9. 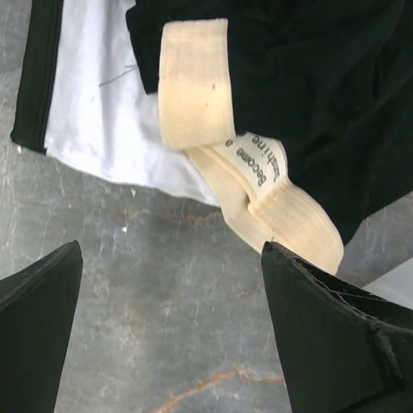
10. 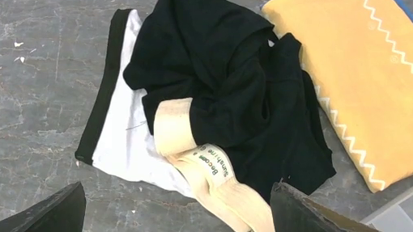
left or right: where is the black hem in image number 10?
Left
